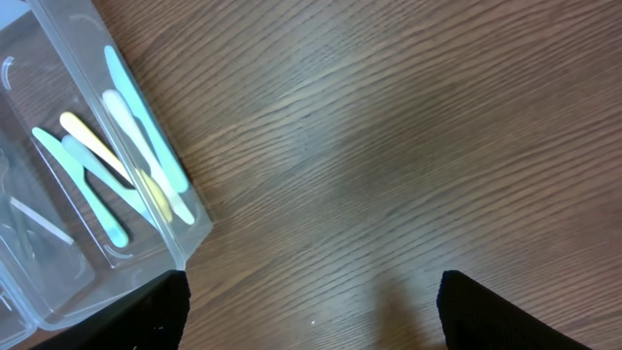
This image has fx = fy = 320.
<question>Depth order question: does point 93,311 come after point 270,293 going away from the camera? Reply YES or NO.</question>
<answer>NO</answer>
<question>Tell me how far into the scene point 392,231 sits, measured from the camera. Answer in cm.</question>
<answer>36</answer>
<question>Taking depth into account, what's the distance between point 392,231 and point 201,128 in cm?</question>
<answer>25</answer>
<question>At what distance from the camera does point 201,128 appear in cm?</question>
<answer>36</answer>
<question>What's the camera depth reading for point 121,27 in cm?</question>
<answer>34</answer>
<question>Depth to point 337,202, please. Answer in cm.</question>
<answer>36</answer>
